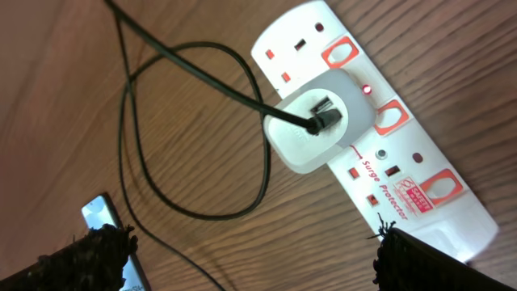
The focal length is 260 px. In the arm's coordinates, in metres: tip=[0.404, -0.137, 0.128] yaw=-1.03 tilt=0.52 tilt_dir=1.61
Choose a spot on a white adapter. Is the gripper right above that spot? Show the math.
White adapter: pixel (305, 150)
Spot straight below the gripper: (326, 165)
Gap right in the picture: about -0.008 m
Gap up in the picture: about 0.016 m
Picture right, in the arm's axes = (cos(yaw), sin(yaw)) = (cos(-1.03), sin(-1.03)) = (0.515, -0.857)
Picture up, in the arm's axes = (-sin(yaw), cos(yaw)) = (0.857, 0.515)
Move = gap right * picture right + gap up * picture up = -0.008 * (0.515, -0.857) + 0.016 * (0.857, 0.515) = (0.010, 0.015) m
New position = tip + move = (0.404, -0.137) + (0.010, 0.015) = (0.414, -0.122) m
Length of the move = sqrt(0.010^2 + 0.015^2) = 0.018 m
Lined up (within 0.02 m)? 0.018 < 0.02, so yes
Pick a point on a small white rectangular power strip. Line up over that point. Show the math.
Small white rectangular power strip: pixel (402, 183)
Spot straight below the gripper: (326, 165)
Gap right in the picture: about 0.051 m
Gap up in the picture: about -0.005 m
Picture right, in the arm's axes = (cos(yaw), sin(yaw)) = (cos(-1.03), sin(-1.03)) = (0.515, -0.857)
Picture up, in the arm's axes = (-sin(yaw), cos(yaw)) = (0.857, 0.515)
Move = gap right * picture right + gap up * picture up = 0.051 * (0.515, -0.857) + (-0.005) * (0.857, 0.515) = (0.022, -0.046) m
New position = tip + move = (0.404, -0.137) + (0.022, -0.046) = (0.426, -0.183) m
Length of the move = sqrt(0.022^2 + (-0.046)^2) = 0.051 m
Lined up to begin with (within 0.02 m)? 0.051 >= 0.02, so no
